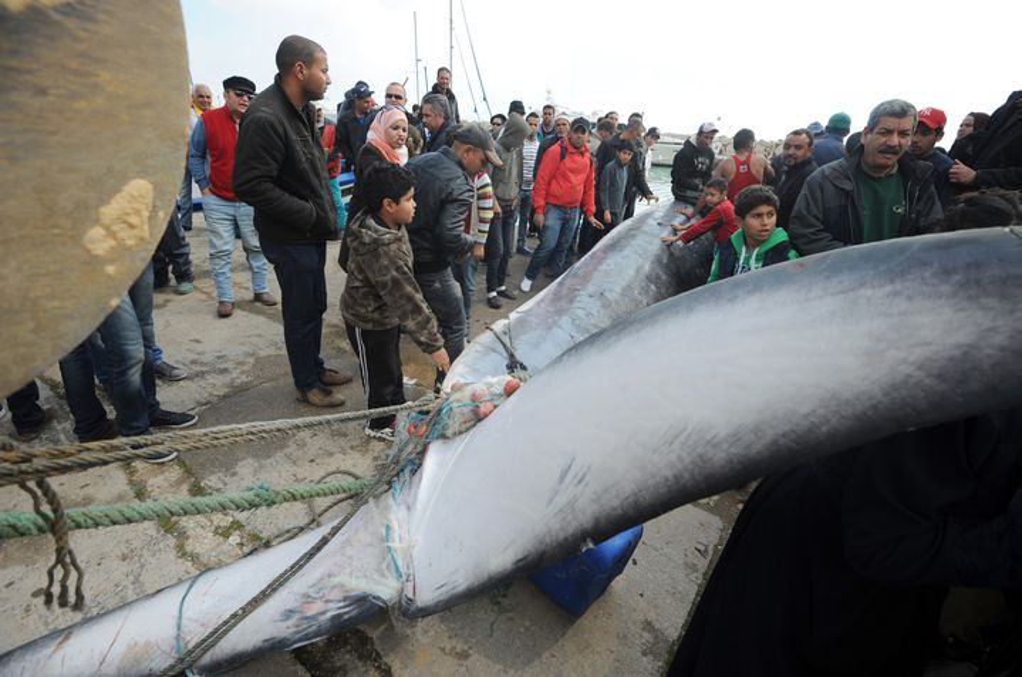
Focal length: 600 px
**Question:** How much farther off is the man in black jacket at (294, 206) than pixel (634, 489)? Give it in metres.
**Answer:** 1.61 meters

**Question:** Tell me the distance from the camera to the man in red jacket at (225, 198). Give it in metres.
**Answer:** 4.41 meters

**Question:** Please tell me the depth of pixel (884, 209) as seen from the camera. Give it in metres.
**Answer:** 3.29 meters

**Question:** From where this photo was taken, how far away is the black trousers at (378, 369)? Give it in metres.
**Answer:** 3.08 meters

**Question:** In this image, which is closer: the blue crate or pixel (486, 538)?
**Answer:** pixel (486, 538)

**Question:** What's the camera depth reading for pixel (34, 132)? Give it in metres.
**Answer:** 0.99 meters

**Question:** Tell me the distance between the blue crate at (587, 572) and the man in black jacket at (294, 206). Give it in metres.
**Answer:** 2.22 meters

